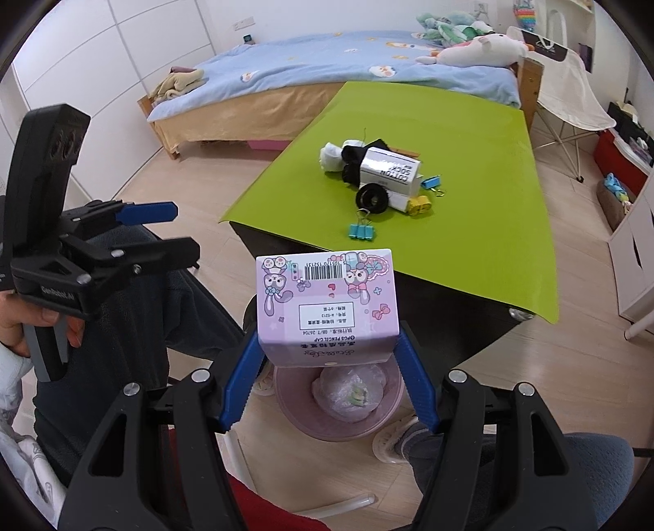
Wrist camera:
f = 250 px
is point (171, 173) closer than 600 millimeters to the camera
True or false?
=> False.
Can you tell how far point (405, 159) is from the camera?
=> 258 millimeters.
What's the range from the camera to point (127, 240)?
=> 204 millimeters.
